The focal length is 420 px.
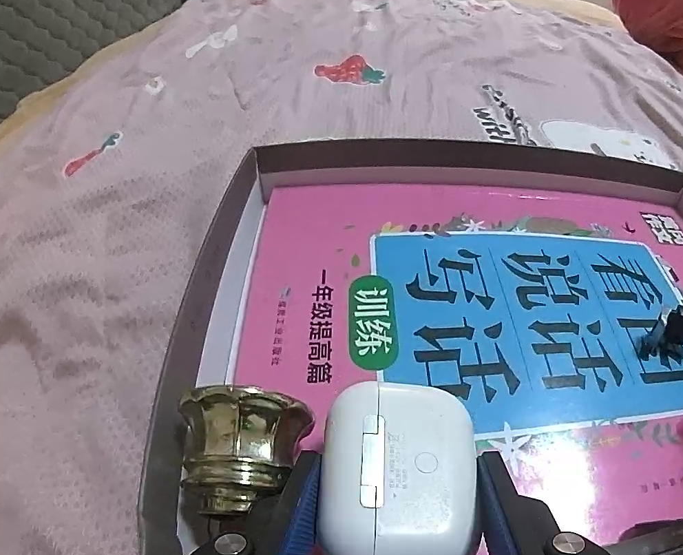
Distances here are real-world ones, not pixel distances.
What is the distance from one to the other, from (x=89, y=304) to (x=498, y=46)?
20.69 inches

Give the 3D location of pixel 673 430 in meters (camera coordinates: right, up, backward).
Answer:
(0.135, -0.058, -0.127)

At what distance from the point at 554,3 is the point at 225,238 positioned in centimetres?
133.9

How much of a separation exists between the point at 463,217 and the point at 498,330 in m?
0.079

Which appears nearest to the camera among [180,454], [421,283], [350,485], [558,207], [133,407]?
[350,485]

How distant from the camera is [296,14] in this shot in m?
0.571

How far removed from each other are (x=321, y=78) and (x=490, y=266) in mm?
287

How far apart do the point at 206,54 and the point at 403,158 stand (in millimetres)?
374

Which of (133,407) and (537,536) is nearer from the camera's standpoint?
(537,536)

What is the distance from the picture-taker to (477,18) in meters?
0.580

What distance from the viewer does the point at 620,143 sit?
324mm

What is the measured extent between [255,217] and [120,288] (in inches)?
3.22

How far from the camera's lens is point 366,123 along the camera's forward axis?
1.061ft

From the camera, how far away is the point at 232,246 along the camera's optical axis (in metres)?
0.202

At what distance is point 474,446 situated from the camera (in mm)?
103

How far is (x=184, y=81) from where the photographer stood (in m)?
0.408

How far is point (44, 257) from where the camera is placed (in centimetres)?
21.4

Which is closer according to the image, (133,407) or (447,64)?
(133,407)

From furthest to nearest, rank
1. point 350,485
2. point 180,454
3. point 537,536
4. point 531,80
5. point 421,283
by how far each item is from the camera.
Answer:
point 531,80 > point 421,283 > point 180,454 > point 350,485 > point 537,536

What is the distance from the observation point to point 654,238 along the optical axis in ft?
0.701

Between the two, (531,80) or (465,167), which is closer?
(465,167)

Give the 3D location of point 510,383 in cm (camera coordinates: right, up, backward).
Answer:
(6.5, -4.0, -15.0)

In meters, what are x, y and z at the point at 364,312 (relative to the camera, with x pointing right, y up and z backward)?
(0.010, -0.015, -0.182)
